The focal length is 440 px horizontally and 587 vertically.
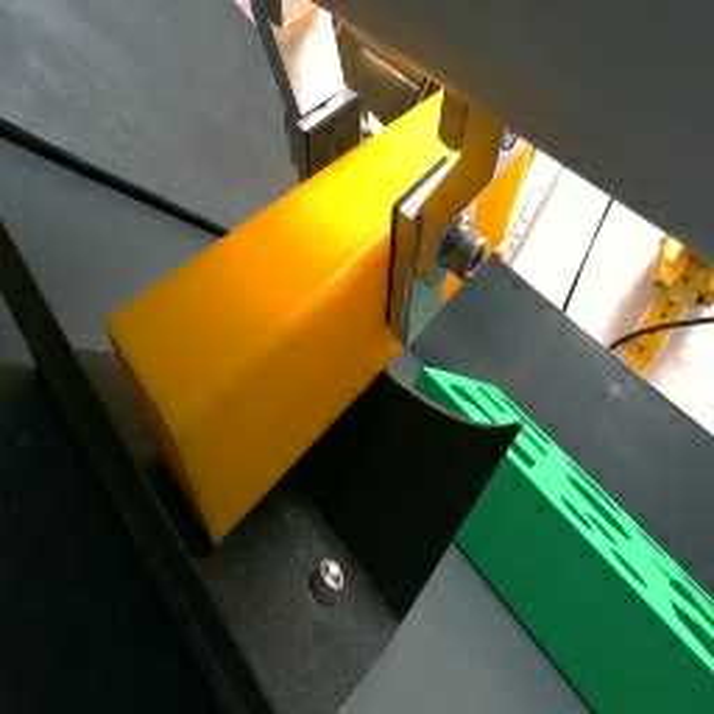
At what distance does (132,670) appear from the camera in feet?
0.312

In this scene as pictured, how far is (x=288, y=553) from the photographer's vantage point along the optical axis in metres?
0.143

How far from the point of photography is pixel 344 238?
0.375 feet

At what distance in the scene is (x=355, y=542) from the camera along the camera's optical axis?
0.164 m

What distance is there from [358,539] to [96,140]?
0.893 feet

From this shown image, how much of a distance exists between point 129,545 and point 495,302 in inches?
20.88

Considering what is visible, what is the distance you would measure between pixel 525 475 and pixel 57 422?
0.215 meters

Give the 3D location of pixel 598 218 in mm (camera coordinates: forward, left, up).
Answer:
(622, -359, 150)

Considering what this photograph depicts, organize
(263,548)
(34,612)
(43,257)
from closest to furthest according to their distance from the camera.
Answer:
(34,612), (263,548), (43,257)

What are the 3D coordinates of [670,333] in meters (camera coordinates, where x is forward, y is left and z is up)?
(0.586, -0.437, 0.024)

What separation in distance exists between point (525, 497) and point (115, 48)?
0.361 m

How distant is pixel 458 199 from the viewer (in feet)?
0.344

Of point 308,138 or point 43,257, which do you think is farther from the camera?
point 43,257

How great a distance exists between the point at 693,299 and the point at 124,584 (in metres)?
0.651

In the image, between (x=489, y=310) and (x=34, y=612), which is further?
(x=489, y=310)

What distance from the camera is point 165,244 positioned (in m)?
0.298

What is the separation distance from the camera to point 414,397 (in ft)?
0.514

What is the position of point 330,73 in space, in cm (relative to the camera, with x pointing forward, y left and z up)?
(13.3, 0.6, 6.5)

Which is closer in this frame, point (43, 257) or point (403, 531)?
point (403, 531)

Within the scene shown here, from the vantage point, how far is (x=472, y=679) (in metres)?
0.172

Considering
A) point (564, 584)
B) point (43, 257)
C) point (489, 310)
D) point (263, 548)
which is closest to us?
point (263, 548)

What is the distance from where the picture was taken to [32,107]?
0.851 ft

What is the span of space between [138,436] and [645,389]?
0.547 metres
